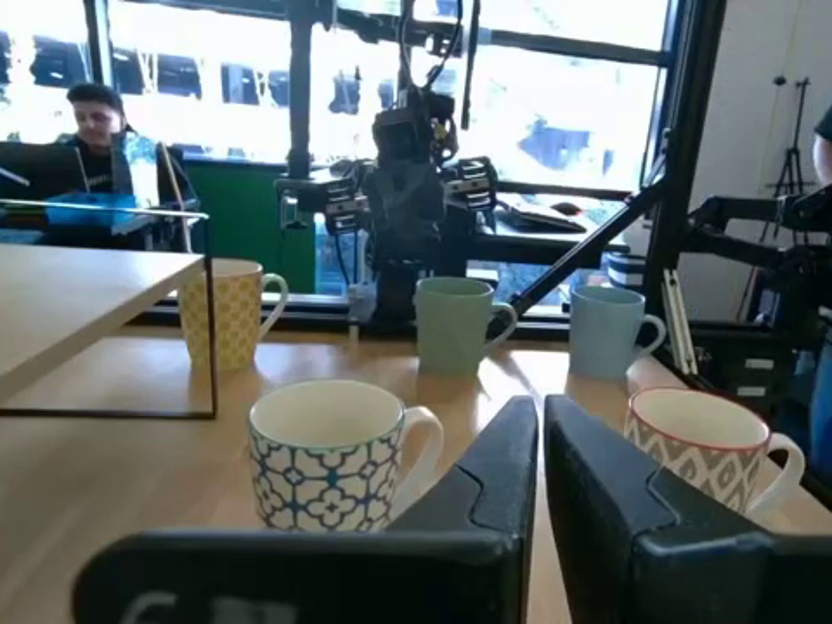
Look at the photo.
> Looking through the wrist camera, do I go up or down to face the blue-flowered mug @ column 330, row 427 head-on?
down
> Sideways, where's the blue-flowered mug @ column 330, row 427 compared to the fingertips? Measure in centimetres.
left 9.7
